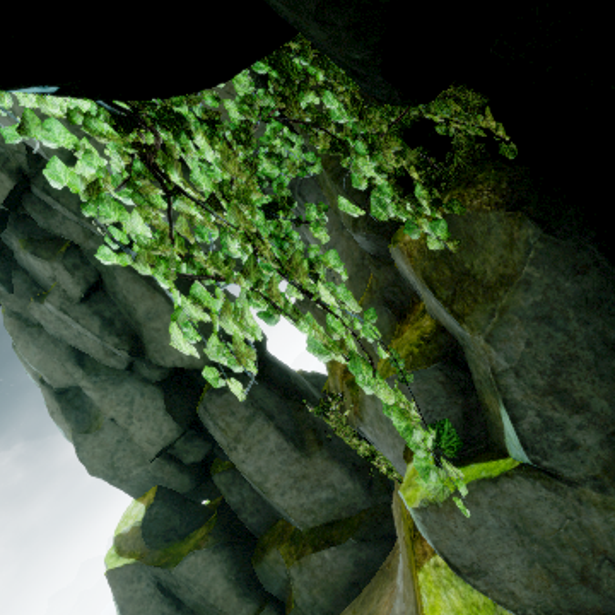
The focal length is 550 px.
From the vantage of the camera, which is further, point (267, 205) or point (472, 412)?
point (472, 412)

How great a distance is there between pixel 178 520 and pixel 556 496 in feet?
52.0

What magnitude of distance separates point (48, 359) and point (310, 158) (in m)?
15.6

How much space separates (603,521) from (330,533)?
11.7 meters

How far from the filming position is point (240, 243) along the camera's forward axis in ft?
10.3

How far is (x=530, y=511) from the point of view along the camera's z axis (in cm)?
465

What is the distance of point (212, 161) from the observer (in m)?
3.44

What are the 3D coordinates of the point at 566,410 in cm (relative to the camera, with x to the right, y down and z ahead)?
(209, 83, 425)

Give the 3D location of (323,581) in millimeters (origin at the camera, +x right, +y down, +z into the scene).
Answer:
(492, 7234, 14718)

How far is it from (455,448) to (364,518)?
12.7 meters

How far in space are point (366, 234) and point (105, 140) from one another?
4.03 metres

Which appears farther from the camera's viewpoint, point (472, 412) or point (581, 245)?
point (472, 412)

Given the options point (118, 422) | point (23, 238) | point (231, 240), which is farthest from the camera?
point (118, 422)

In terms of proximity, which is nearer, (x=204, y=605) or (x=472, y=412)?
(x=472, y=412)

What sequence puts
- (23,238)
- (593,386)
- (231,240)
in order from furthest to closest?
(23,238), (593,386), (231,240)

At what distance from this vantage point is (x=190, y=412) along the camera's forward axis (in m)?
17.4

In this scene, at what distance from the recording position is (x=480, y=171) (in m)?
4.70

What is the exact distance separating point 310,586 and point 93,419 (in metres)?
8.50

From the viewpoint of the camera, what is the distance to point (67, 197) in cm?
1404

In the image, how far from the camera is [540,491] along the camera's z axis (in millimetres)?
4527

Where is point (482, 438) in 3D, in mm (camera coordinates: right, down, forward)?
(1747, 1288, 5314)

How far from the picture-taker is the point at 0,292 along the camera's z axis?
17.8 metres

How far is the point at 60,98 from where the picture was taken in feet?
10.00
